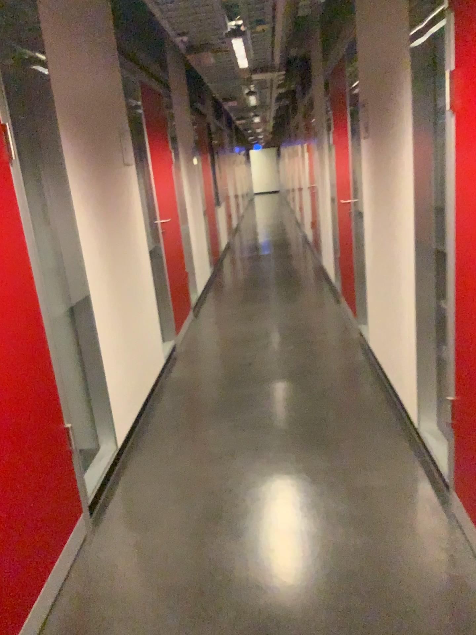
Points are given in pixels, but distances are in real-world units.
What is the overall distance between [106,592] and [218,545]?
43 centimetres

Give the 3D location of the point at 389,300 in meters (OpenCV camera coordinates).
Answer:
(0.85, -0.06, 2.95)

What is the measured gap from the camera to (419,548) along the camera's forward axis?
1.93 metres

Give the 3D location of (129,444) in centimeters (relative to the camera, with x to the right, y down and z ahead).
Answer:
(-59, 73, 292)

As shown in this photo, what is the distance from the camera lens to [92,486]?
2.43 meters

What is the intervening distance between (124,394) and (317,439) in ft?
3.55

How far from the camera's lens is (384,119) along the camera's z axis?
2678 millimetres

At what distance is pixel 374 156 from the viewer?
3.00 meters

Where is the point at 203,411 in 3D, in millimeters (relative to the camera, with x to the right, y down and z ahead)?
(-204, 614, 3225)

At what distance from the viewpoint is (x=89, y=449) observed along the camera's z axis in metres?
2.63

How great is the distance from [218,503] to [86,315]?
41.9 inches

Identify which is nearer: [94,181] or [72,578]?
[72,578]

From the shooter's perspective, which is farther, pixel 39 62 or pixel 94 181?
pixel 94 181

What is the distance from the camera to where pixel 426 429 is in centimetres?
248

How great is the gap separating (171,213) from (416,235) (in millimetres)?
2738

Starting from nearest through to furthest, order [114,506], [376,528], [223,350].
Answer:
[376,528] < [114,506] < [223,350]

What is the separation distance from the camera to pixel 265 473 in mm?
2494

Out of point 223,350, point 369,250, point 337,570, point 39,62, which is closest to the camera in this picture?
point 337,570

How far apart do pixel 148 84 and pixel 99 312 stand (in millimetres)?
2352

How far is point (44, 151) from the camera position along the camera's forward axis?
2.29m

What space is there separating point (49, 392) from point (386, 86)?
2.07 m

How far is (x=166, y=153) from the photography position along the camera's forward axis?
15.1 ft

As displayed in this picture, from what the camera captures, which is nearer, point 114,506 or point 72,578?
point 72,578
